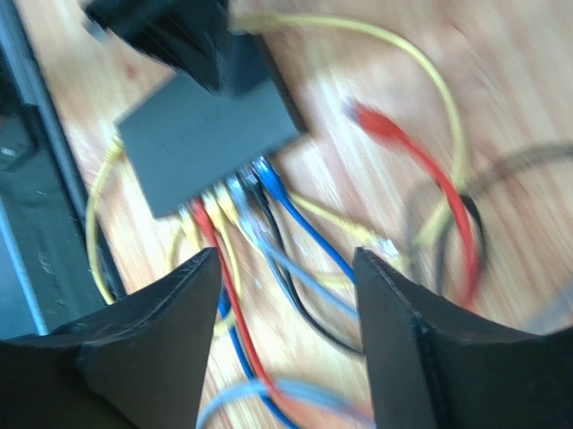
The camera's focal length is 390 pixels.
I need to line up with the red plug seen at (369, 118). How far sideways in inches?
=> 2.3 inches to the right
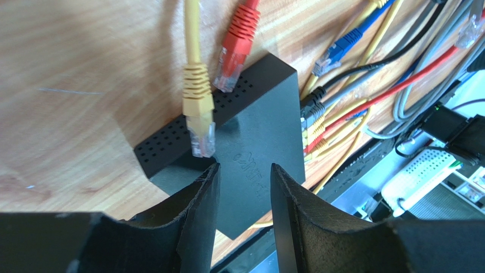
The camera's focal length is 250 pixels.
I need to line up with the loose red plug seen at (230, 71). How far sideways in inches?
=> 0.3 inches to the left
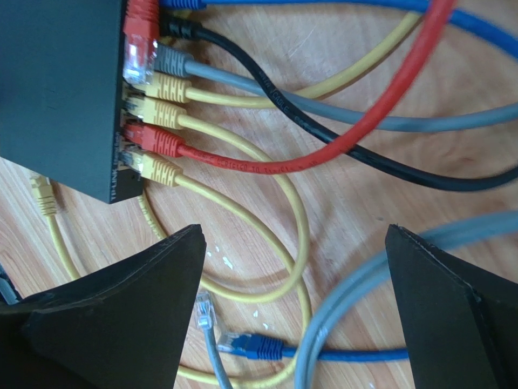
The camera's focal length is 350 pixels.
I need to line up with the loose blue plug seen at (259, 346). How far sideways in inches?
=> 0.9 inches to the left
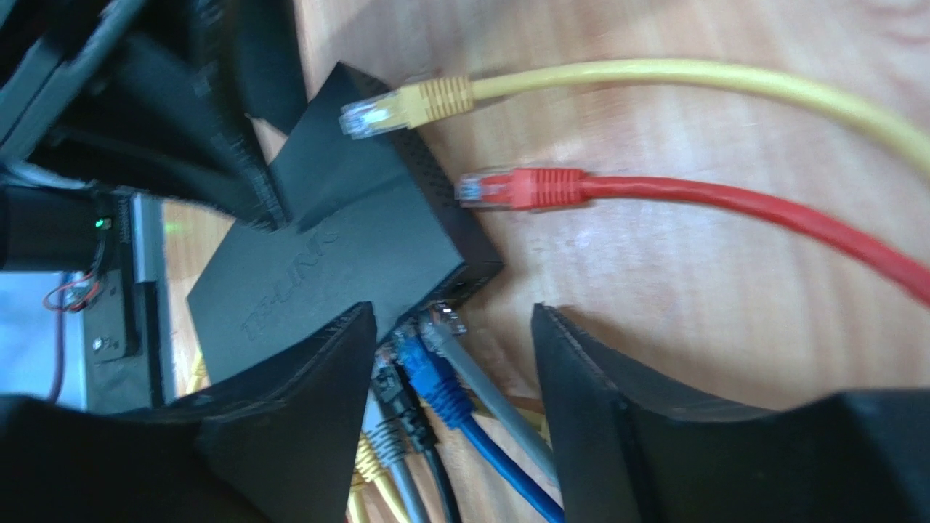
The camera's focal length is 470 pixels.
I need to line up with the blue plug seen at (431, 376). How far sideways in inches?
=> 0.3 inches to the left
